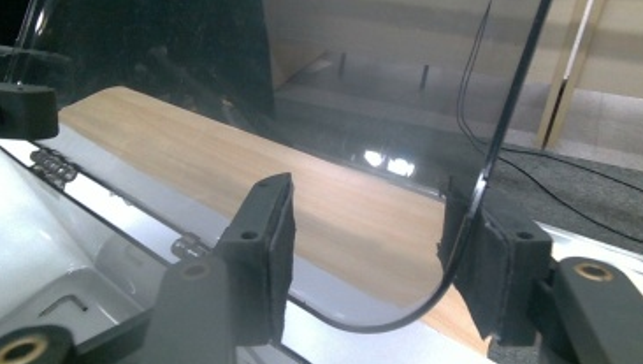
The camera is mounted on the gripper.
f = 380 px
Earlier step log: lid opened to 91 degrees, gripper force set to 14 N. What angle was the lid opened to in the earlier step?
91 degrees
The hinges at [48, 164]: less than 9.7 cm from camera? True or false?
false
Estimate the distance between the camera and point [642, 213].
Point [642, 213] sits about 103.7 cm away.
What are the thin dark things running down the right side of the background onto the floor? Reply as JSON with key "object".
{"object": "cables"}
At what distance from the camera does point [11, 327] appear?
Its depth is about 22.4 cm.
Estimate how far the hinges at [48, 164] lies from point [642, 213] in the physical scene.
Around 134.8 cm, point to point.
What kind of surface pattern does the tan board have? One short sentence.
It has a light wood-grain pattern.
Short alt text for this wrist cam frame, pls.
Gripper jaws at clear panel's edge
